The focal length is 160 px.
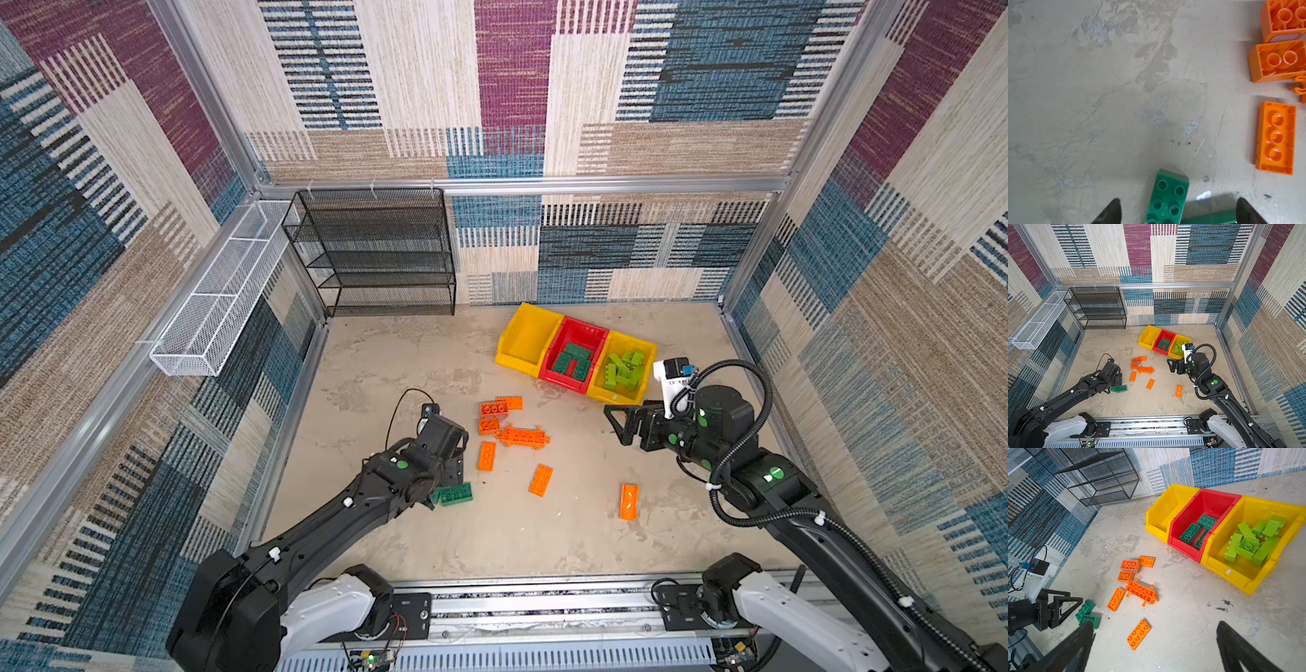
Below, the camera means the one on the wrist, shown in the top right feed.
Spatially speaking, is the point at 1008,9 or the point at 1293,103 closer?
the point at 1293,103

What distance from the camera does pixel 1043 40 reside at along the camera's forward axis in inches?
8.21

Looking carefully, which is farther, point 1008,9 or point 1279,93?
point 1008,9

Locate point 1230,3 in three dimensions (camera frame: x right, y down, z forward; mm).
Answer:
(87, -119, 179)

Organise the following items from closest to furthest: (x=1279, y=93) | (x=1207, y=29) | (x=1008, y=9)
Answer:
(x=1279, y=93) < (x=1207, y=29) < (x=1008, y=9)

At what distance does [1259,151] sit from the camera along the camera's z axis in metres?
0.14

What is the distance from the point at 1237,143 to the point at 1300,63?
97mm

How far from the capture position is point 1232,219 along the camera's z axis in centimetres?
13.4

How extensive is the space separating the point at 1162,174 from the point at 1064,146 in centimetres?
11.1

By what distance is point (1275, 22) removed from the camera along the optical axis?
13.9 centimetres

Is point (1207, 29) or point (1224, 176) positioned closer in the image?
point (1224, 176)

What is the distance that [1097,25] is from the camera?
201 mm

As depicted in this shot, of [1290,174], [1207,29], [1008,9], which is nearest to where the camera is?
[1290,174]

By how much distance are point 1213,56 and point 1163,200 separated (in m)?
0.15

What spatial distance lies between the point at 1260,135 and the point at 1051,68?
9.34 inches

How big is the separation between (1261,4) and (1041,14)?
0.26 m

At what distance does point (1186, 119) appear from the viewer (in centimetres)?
17.1

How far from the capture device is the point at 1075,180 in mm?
181

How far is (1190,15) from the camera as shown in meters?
0.18

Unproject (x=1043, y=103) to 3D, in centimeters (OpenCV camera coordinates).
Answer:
(-12.4, -0.8, 19.8)

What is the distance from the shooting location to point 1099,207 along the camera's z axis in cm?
17.4

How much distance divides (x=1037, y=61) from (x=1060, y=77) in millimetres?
34

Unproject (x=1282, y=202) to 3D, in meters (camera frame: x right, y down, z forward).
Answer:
(0.126, 0.085, 0.146)
